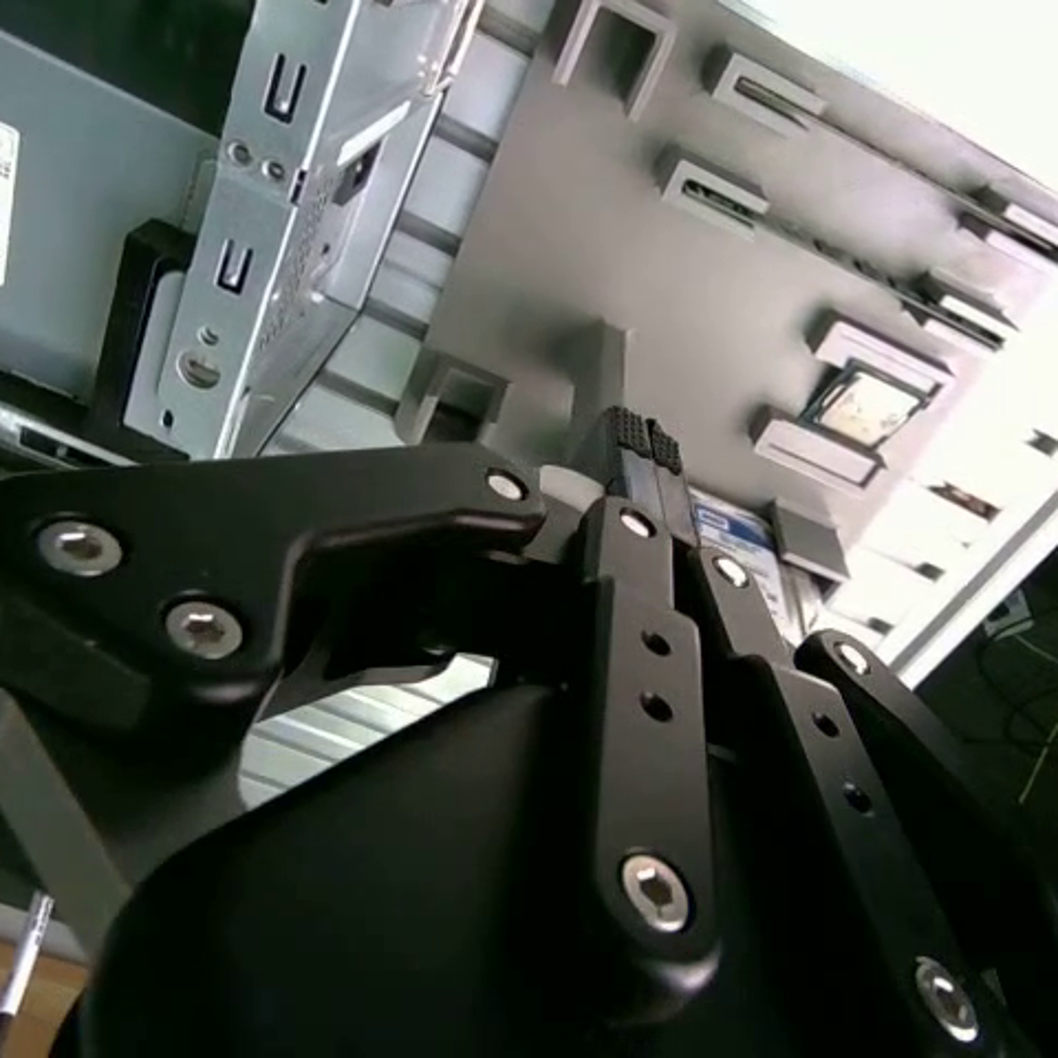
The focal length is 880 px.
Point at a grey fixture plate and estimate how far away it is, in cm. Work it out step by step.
Position in the image: (574, 241)
Opposite edges: (495, 163), (948, 411)
Size in pixels = sqrt((948 - 495)^2 + (411 - 163)^2) = 516 px
Real size: about 21.2 cm
Distance = focal length * real size / size in pixels = 880 * 21.2 / 516 = 36.2 cm
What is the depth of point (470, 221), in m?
0.338
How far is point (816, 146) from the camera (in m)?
0.315
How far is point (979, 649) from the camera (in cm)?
147.0
